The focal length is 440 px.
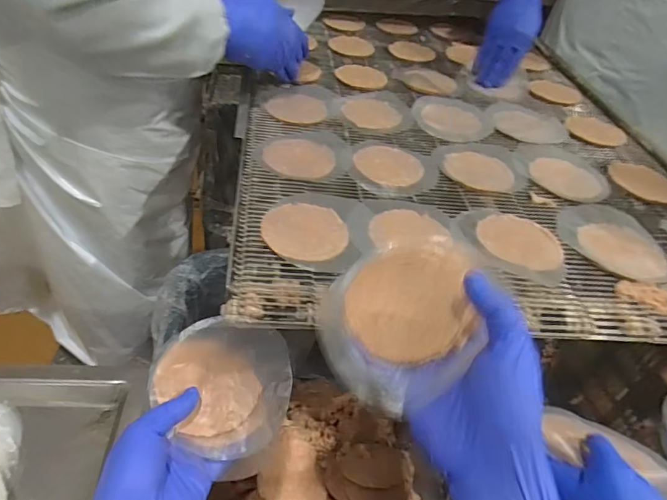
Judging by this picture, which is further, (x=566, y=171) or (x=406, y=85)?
(x=406, y=85)

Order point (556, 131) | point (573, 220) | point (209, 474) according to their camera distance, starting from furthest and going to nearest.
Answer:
point (556, 131) > point (573, 220) > point (209, 474)

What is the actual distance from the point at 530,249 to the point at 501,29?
460 millimetres

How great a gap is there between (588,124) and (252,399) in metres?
0.667

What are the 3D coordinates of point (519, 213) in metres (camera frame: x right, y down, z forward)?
(0.215, -0.042, 0.536)

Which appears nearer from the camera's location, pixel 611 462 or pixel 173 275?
pixel 611 462

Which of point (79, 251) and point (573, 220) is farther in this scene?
point (79, 251)

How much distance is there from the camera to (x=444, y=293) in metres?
0.309

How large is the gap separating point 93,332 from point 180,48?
1.857ft

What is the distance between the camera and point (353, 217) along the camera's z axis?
1.549 ft

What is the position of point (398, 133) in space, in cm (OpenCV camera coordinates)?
(9.0, -16.6, 64.2)

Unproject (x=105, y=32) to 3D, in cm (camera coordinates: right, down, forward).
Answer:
(-24.7, -23.6, 46.2)

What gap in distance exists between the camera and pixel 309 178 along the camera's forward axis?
0.528 metres

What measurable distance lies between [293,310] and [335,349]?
0.104m

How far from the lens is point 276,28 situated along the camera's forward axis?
0.575 metres

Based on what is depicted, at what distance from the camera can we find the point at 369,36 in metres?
0.917

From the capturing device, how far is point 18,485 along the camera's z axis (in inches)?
16.24

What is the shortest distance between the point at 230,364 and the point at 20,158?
51.2cm

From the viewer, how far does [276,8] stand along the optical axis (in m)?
0.594

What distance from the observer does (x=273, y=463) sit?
0.519 metres

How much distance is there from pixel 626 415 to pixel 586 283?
39.6 cm

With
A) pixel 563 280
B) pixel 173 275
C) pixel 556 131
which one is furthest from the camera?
pixel 556 131

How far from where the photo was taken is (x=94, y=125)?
1.968 ft
